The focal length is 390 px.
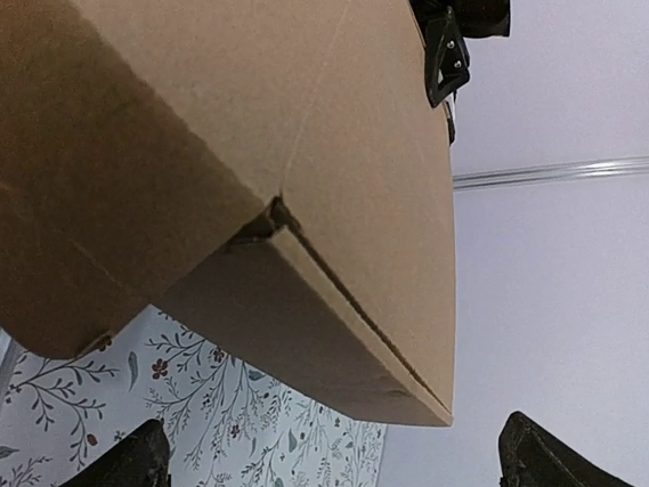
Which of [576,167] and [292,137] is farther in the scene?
[576,167]

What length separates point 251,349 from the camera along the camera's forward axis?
0.111m

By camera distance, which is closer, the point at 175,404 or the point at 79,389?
the point at 79,389

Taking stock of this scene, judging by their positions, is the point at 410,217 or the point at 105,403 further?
the point at 105,403

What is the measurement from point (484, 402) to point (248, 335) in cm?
73.8

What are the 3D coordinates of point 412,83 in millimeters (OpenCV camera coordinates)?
(50, -91, 206)

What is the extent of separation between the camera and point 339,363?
109 millimetres

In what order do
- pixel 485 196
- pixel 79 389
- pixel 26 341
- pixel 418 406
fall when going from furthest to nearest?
1. pixel 485 196
2. pixel 79 389
3. pixel 418 406
4. pixel 26 341

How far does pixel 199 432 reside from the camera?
12.94 inches

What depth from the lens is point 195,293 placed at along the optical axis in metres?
0.087

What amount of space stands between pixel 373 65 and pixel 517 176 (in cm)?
92.0

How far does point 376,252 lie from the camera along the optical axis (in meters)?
0.109

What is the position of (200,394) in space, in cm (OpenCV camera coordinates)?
(-11.8, 14.2, 33.7)

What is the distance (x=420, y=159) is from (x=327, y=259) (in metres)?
0.123

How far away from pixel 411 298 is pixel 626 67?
2.705ft

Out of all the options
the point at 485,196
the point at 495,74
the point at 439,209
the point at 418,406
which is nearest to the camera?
the point at 418,406

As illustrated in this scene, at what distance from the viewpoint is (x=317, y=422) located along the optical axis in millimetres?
513

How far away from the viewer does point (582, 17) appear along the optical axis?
525 mm

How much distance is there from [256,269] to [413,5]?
1.153 ft

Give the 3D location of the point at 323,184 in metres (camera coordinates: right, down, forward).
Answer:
(0.000, -0.013, 0.082)

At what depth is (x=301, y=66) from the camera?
8.0 centimetres

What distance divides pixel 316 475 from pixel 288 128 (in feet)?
1.820

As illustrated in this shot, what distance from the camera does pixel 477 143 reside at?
2.855ft
